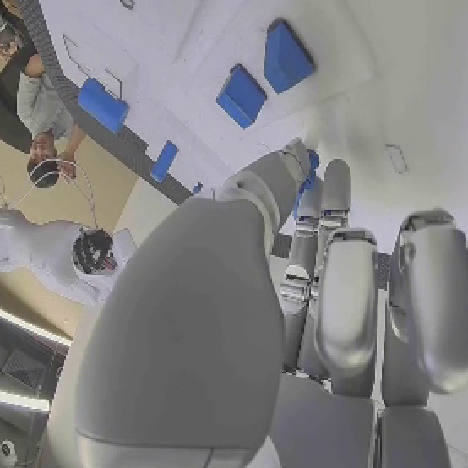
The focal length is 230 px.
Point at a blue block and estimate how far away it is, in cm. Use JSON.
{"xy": [288, 61], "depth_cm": 8.0}
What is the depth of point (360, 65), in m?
0.08
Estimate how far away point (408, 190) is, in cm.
12.4
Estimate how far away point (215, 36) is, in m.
0.10
